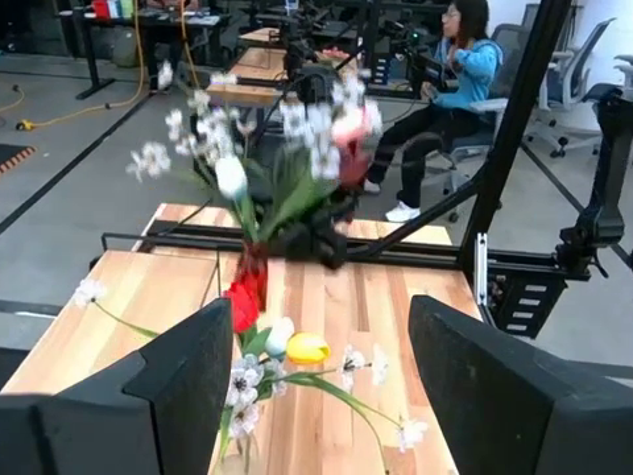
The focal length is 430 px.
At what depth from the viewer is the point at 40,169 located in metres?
2.90

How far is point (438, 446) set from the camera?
0.65 m

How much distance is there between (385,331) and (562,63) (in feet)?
13.20

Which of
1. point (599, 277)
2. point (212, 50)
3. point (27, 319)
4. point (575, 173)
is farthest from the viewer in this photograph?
point (212, 50)

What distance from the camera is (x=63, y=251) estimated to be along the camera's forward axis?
7.216 ft

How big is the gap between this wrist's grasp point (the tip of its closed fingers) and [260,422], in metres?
0.60

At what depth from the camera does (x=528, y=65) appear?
0.76 metres

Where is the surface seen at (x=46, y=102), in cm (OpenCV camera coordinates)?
(-261.9, -131.5, 396.0)

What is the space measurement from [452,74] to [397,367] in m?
1.63

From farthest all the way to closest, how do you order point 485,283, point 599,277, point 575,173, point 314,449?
point 575,173 → point 599,277 → point 485,283 → point 314,449

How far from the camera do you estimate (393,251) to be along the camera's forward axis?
103.4 cm

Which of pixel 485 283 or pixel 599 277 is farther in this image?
pixel 599 277

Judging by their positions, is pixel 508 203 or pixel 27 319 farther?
pixel 508 203

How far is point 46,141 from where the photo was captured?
327.2cm

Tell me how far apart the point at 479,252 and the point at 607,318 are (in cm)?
183.3

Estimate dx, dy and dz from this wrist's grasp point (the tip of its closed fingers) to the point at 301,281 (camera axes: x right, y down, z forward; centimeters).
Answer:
(-3.7, 7.7, 82.6)

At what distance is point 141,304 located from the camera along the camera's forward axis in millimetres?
622

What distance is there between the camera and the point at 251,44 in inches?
99.40

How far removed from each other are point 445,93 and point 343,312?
5.006 ft

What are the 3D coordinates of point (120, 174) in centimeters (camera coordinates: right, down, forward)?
(-139.2, -44.5, 294.3)

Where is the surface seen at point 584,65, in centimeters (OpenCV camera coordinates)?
(232.3, -149.4, 386.5)

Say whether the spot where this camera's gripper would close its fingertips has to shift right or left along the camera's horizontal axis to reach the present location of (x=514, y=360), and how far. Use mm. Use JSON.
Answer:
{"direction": "right", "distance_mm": 30}

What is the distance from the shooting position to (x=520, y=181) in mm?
3590

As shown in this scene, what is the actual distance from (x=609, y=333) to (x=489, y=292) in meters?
1.62

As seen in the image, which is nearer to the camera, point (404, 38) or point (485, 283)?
point (485, 283)

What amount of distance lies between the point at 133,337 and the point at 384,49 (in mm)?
2178

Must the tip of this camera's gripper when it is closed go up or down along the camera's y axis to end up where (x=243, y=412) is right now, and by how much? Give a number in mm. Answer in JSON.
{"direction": "down", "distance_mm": 144}
